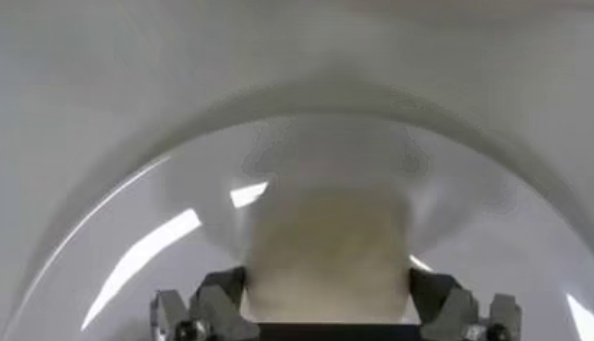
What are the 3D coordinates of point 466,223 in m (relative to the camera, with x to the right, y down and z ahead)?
(0.084, 0.026, 0.235)

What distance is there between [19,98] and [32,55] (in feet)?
0.08

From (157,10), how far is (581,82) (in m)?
0.23

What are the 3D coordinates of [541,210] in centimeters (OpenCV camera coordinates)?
(11.7, 1.9, 22.6)

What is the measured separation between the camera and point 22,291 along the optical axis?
24.6cm

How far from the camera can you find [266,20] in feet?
0.83

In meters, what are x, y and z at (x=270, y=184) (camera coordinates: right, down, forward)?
(-0.013, 0.007, 0.235)

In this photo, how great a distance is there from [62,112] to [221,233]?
0.11m

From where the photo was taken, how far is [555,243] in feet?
0.75

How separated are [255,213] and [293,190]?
0.02 metres

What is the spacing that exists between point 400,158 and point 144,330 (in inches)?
5.97

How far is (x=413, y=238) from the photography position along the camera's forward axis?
0.24 meters

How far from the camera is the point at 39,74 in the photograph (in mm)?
252

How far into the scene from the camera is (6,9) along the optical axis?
0.834ft

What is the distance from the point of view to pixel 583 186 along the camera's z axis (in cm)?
24.8

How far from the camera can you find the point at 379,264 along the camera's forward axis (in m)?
0.24

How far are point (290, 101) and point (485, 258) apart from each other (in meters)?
0.13

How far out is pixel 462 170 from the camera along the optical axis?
0.747 feet
